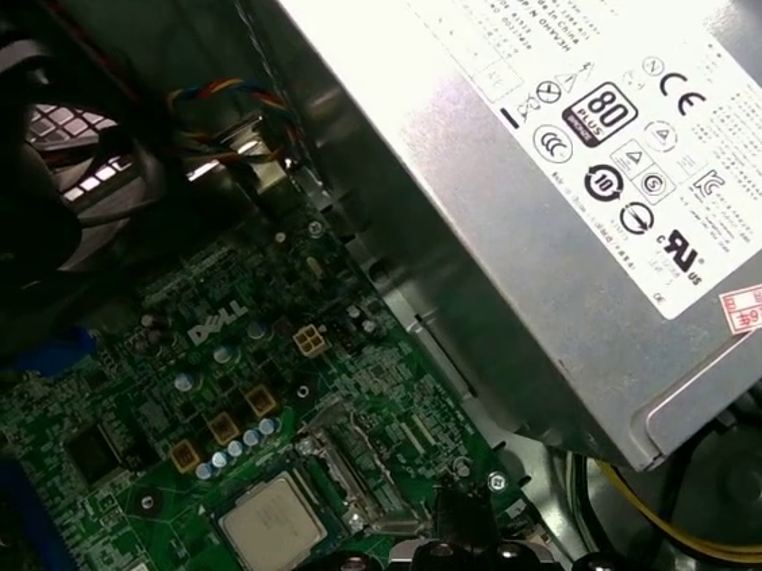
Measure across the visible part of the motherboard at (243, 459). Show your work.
Real span ≈ 16.0 cm
Edge pixels: (76, 562), (421, 351)
Apparent span = sqrt((421 - 76)^2 + (562 - 351)^2) = 404 px
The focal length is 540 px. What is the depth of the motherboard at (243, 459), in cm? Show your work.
Distance from the camera = focal length * real span / apparent span = 540 * 16.0 / 404 = 21.4 cm
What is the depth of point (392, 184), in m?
0.11
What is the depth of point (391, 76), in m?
0.10
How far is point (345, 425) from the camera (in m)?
0.22
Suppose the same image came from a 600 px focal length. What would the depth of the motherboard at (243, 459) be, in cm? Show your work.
Distance from the camera = focal length * real span / apparent span = 600 * 16.0 / 404 = 23.8 cm
